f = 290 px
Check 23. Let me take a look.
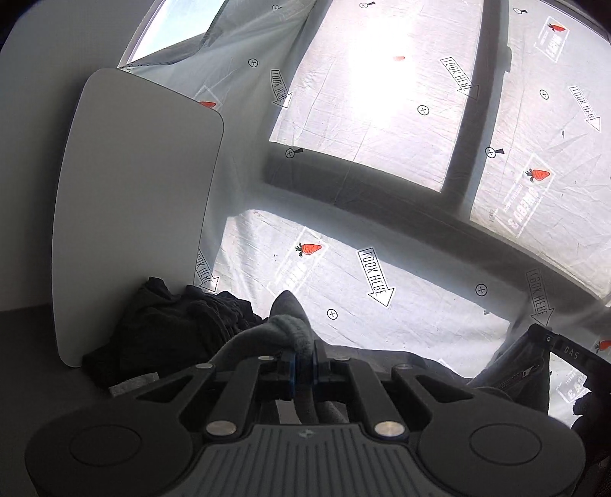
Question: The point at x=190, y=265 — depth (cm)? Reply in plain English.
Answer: Looks like 69.4cm.

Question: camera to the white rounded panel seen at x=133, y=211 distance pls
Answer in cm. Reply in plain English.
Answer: About 47.9cm from the camera.

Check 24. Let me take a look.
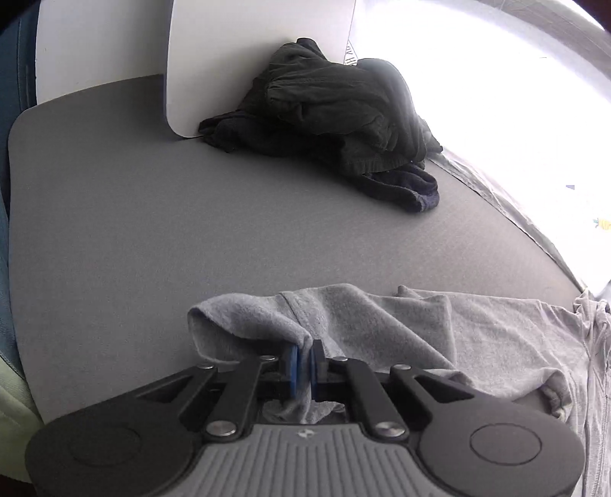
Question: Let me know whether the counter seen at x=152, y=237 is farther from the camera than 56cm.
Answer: No

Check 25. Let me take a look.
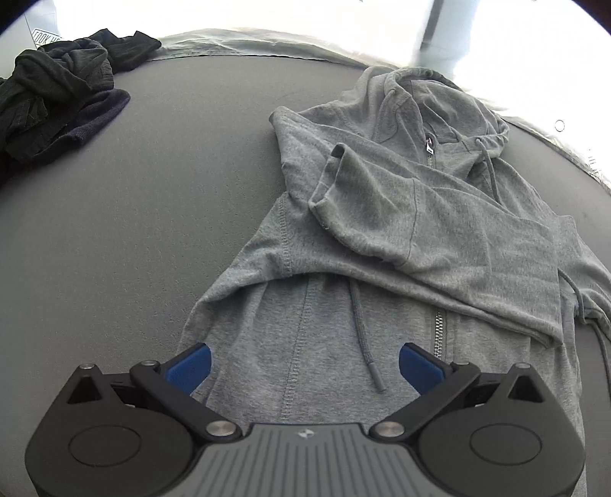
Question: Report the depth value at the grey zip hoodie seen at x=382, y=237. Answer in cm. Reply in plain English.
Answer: 20.0cm from the camera.

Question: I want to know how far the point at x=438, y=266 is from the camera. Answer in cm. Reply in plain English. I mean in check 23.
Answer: Roughly 59.6cm from the viewpoint.

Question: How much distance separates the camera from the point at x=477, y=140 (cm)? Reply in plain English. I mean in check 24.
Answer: Roughly 51.6cm from the viewpoint.

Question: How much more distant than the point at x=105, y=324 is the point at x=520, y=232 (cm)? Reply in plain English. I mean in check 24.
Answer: Approximately 29.7cm.

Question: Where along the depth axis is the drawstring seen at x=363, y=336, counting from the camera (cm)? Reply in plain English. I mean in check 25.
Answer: Roughly 18.1cm.

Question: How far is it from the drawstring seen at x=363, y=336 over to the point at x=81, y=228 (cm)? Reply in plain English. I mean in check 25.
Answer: Best guess: 27.7cm.

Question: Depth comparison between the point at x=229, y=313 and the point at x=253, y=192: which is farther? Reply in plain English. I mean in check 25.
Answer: The point at x=253, y=192 is further.

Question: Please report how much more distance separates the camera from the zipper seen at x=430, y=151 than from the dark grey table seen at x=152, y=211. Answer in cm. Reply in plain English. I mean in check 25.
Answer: I'd say 4.3cm.

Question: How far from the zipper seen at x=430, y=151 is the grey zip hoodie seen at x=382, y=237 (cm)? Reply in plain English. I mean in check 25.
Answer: Just about 15.4cm.

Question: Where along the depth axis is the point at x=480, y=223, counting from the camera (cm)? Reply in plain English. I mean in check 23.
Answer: Roughly 54.8cm.

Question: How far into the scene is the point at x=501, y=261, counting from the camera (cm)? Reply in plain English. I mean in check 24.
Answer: 36.7cm or so.

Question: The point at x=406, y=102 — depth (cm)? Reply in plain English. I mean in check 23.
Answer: Estimated at 58.1cm.

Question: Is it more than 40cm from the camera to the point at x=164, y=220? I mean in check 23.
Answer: Yes

